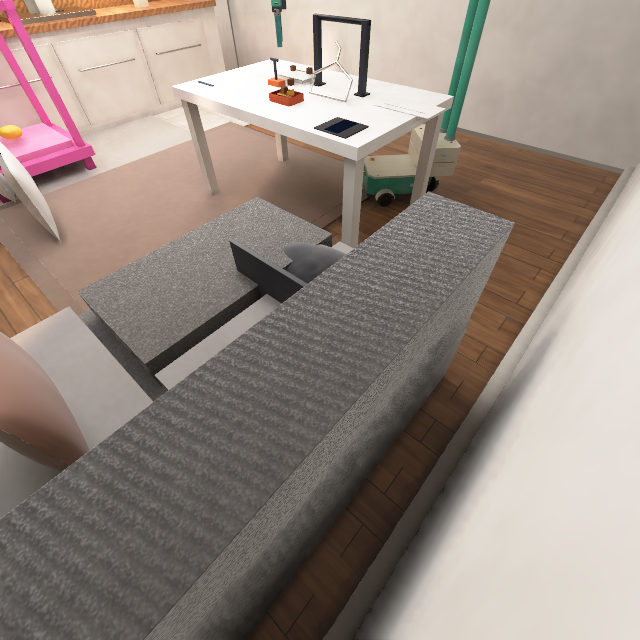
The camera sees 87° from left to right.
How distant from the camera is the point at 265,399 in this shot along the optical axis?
595mm

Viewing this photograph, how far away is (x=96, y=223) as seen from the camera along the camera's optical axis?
2.46m

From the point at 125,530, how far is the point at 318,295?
52.8cm

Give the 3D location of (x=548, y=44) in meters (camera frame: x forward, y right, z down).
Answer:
(2.765, 1.872, -2.257)

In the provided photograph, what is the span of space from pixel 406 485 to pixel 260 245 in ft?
3.68

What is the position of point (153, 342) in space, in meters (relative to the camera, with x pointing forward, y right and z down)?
(1.103, -0.544, 0.073)

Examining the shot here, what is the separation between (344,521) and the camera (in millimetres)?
1210

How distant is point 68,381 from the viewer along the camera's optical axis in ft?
3.47

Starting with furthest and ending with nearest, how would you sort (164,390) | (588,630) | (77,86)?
1. (77,86)
2. (164,390)
3. (588,630)

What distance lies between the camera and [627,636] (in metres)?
0.12

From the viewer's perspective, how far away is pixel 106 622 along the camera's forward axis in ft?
1.33

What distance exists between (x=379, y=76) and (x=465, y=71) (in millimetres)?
2169

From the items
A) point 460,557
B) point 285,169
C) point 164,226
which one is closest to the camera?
point 460,557

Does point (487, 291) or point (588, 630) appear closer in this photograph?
point (588, 630)

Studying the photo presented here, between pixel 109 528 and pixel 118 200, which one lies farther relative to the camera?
pixel 118 200

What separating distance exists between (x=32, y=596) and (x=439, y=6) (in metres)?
4.43

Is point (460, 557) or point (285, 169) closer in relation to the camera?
point (460, 557)

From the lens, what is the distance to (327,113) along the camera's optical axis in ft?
5.85

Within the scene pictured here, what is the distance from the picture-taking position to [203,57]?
404.8 centimetres

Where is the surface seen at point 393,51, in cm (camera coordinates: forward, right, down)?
(357.6, 77.9, -284.4)

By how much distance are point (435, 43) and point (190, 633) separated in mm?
4411

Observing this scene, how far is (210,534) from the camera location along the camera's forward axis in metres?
0.46

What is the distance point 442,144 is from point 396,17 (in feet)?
6.94
